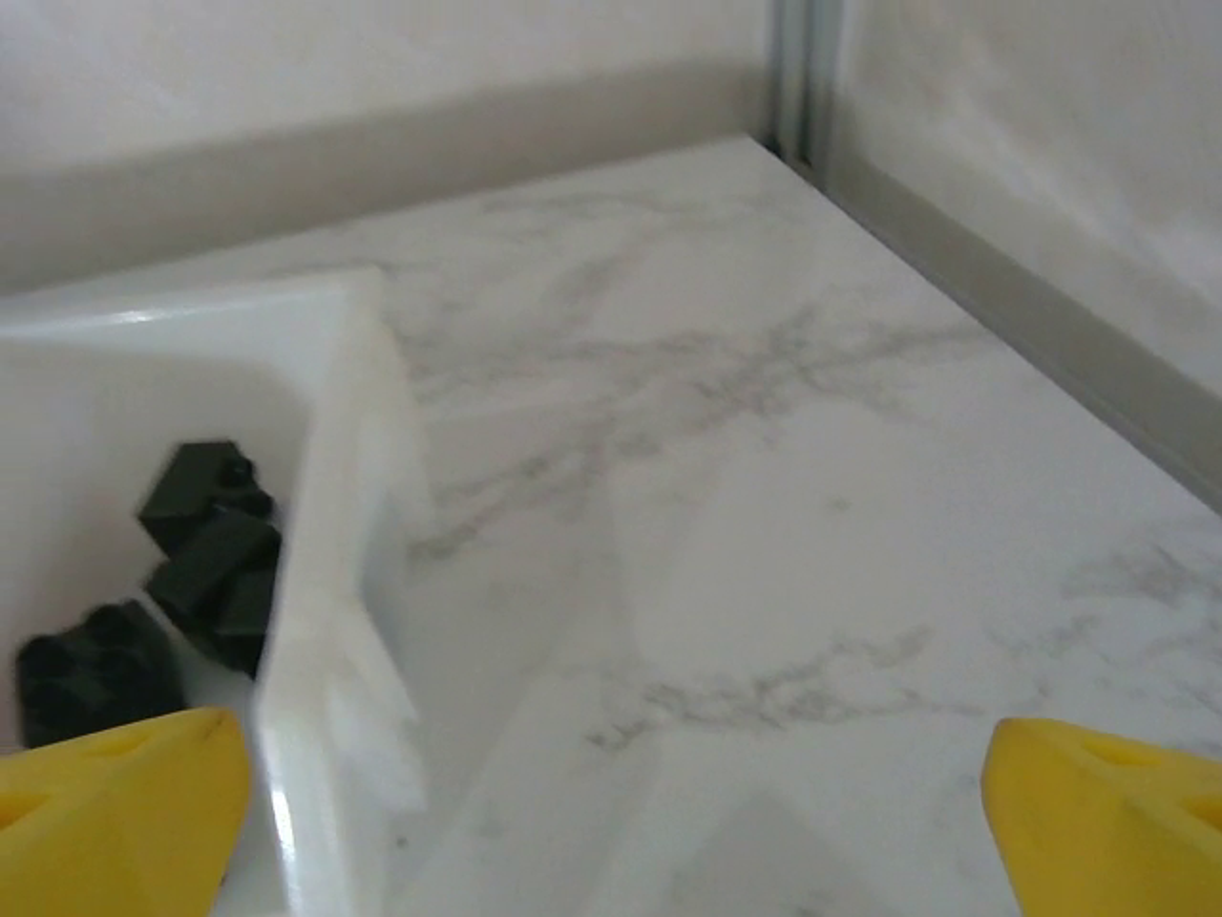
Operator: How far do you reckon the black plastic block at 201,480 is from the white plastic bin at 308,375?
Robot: about 4.5 centimeters
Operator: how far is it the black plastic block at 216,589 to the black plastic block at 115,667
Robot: about 3.3 centimeters
